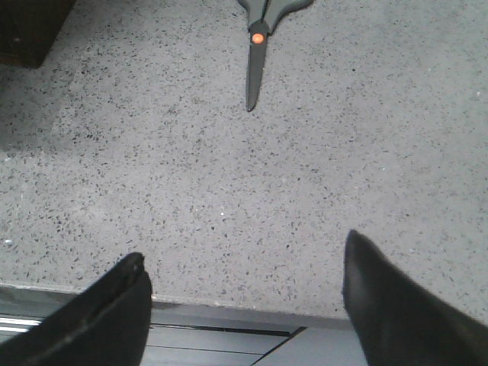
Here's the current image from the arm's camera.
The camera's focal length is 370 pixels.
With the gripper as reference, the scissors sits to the right.
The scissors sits 36 centimeters from the camera.
